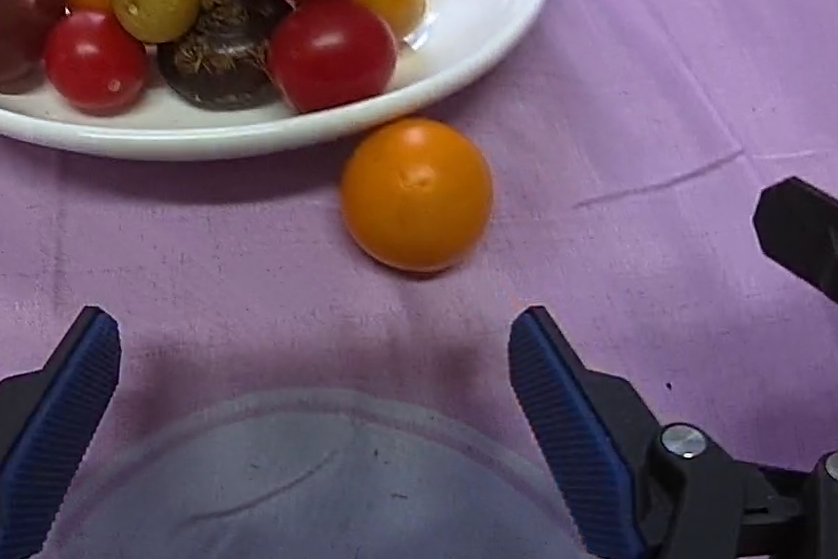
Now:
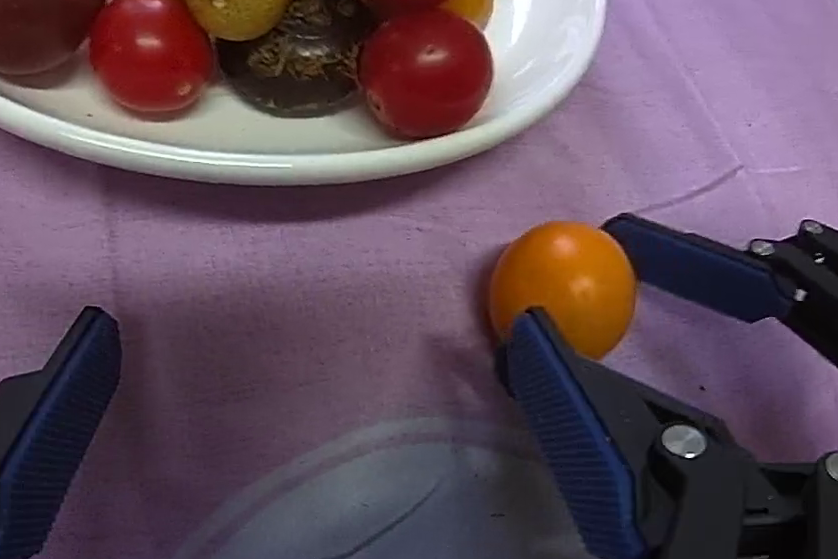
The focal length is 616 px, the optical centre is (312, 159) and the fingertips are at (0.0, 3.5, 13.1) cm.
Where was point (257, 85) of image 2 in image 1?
[186, 82]
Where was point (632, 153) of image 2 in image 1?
[602, 141]
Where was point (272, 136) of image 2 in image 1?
[193, 121]
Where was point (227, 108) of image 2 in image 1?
[166, 104]
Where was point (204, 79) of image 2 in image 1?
[137, 79]
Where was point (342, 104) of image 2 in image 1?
[261, 95]
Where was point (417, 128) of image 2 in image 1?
[312, 104]
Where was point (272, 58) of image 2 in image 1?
[192, 56]
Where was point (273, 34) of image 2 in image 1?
[192, 35]
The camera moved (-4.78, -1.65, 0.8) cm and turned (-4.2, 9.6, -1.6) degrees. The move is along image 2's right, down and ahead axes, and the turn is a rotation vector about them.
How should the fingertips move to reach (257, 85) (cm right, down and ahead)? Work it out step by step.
Match in image 1: (186, 82)
Lens distortion: small
Without the rotation = (186, 82) rotated by (4.2, -9.6, 1.6) degrees = (74, 25)
Parallax in x = 74 - 257 = -183 px
Pixels from centre = 74 - 312 = -238 px
Depth = (focal length * move right - pixels from centre * move ahead) / parallax = (616 * (-4.78) - (-238) * 0.8) / (-183) = (-2944.48 - (-190.4)) / (-183) = -2754.08 / (-183) = 15.0 cm
Right of the camera = (x - centre x) * depth / focal length = (257 - 312) * 15.0 / 616 = -1.3 cm
Down from the camera = (y - centre y) * depth / focal length = (85 - 159) * 15.0 / 616 = -1.8 cm
Offset = (right, down, depth) - fingertips = (-1.3, -1.8, 15.0) - (0.0, 3.5, 13.1) = (-1.3, -5.3, 1.9) cm
Between the fingers? no
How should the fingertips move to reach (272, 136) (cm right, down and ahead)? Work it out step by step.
Match in image 1: (193, 121)
Lens distortion: small
Without the rotation = (193, 121) rotated by (4.2, -9.6, 1.6) degrees = (82, 67)
Parallax in x = 82 - 272 = -190 px
Pixels from centre = 82 - 312 = -230 px
Depth = (focal length * move right - pixels from centre * move ahead) / parallax = (616 * (-4.78) - (-230) * 0.8) / (-190) = (-2944.48 - (-184)) / (-190) = -2760.48 / (-190) = 14.5 cm
Right of the camera = (x - centre x) * depth / focal length = (272 - 312) * 14.5 / 616 = -0.9 cm
Down from the camera = (y - centre y) * depth / focal length = (136 - 159) * 14.5 / 616 = -0.5 cm
Offset = (right, down, depth) - fingertips = (-0.9, -0.5, 14.5) - (0.0, 3.5, 13.1) = (-0.9, -4.0, 1.4) cm
Between the fingers? no
